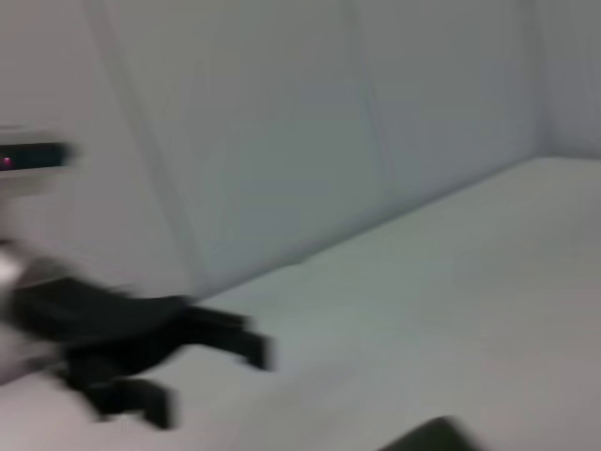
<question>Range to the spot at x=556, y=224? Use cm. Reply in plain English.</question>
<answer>The estimated depth of the spot at x=556, y=224 from the camera is 81.5 centimeters.</answer>
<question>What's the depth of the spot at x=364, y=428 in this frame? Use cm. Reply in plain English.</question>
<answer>The estimated depth of the spot at x=364, y=428 from the camera is 48.8 centimeters.</answer>
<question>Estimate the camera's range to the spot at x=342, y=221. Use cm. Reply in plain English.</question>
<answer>The estimated depth of the spot at x=342, y=221 from the camera is 95.1 centimeters.</answer>
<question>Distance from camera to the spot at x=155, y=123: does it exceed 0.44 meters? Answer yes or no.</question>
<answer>yes</answer>
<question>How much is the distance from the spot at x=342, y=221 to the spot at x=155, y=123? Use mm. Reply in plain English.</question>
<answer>distance from the spot at x=342, y=221 to the spot at x=155, y=123 is roughly 345 millimeters</answer>
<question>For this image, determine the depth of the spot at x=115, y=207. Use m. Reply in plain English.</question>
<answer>In this image, the depth of the spot at x=115, y=207 is roughly 0.772 meters.</answer>
